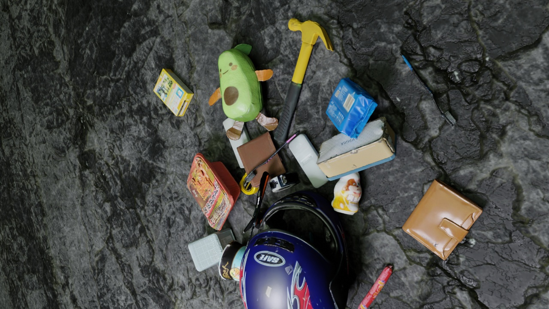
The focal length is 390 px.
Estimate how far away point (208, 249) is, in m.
1.099
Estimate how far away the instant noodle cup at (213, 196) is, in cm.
111.0
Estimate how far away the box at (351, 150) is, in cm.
85.8
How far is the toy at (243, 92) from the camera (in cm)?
103.7
